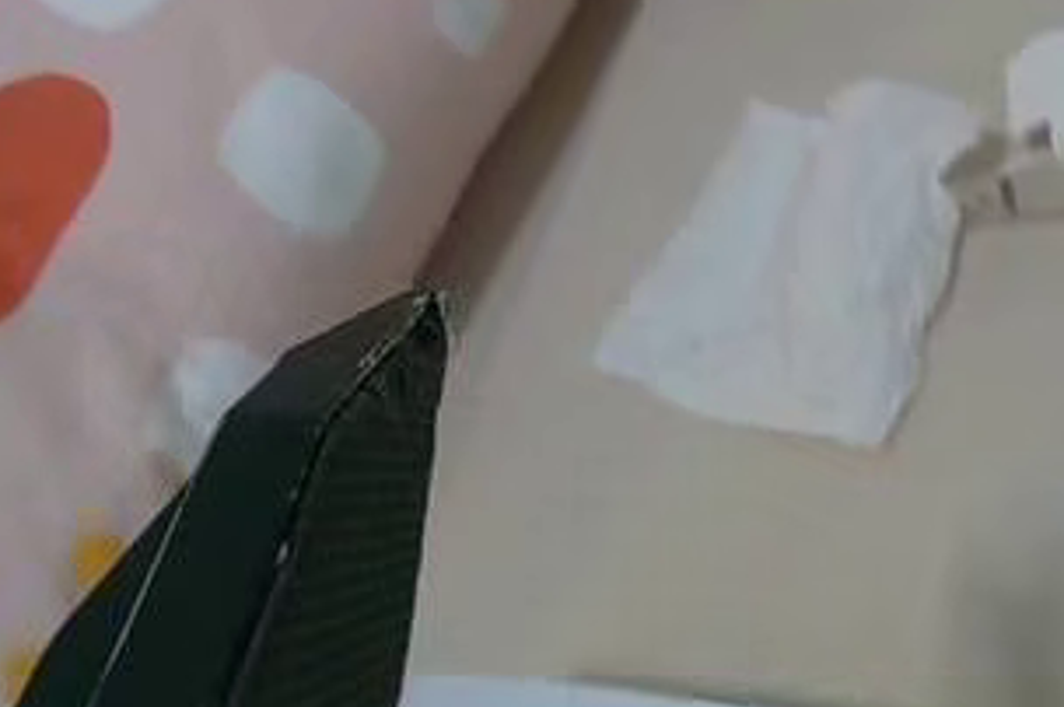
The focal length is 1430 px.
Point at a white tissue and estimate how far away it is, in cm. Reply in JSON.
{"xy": [785, 309], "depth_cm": 36.9}
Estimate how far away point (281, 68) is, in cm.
36.2
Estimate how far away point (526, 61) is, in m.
0.413
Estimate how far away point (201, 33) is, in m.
0.365
